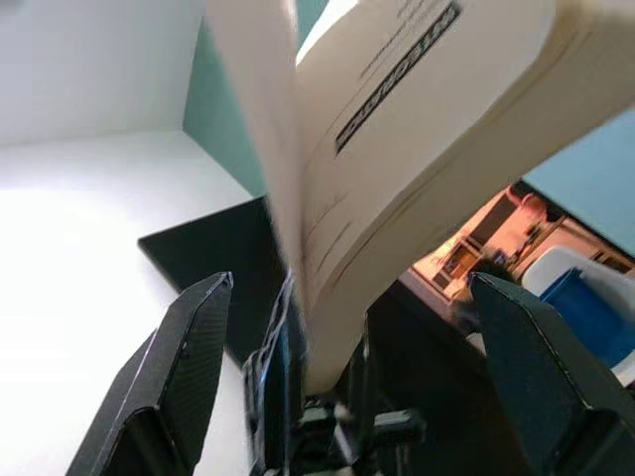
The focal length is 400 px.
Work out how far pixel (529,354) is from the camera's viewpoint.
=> The depth is 8.3 cm.
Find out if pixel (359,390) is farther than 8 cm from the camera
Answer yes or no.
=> yes
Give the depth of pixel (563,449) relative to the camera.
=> About 7.1 cm.
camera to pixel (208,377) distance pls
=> Somewhere near 8.8 cm.
